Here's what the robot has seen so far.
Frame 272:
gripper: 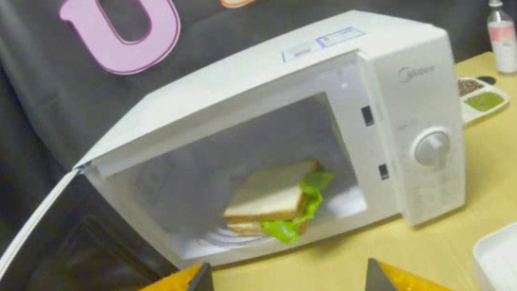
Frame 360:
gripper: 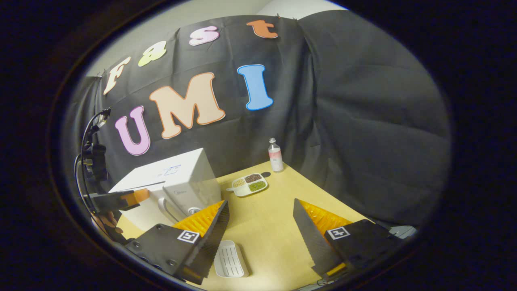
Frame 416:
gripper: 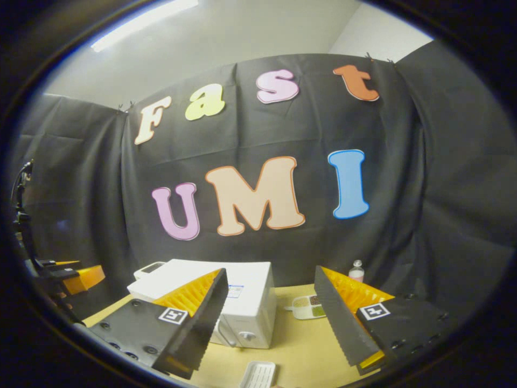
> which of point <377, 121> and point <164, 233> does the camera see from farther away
Point <164, 233>
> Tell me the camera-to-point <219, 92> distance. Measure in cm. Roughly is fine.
About 65 cm
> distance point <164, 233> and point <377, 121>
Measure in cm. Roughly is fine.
About 114 cm
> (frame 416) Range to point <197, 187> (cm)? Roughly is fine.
About 69 cm
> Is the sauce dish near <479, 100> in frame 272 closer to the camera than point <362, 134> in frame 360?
Yes
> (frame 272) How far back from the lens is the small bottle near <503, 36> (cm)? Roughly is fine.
About 41 cm
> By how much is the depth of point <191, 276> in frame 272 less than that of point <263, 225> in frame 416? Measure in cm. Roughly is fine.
52 cm
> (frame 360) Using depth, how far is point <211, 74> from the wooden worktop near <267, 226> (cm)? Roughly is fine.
About 76 cm
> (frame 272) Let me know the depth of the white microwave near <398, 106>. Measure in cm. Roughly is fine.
About 24 cm
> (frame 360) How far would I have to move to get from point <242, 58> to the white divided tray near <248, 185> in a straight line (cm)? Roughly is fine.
About 74 cm
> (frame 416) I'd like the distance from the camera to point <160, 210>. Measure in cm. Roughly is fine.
About 73 cm
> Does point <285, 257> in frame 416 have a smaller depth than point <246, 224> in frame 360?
No
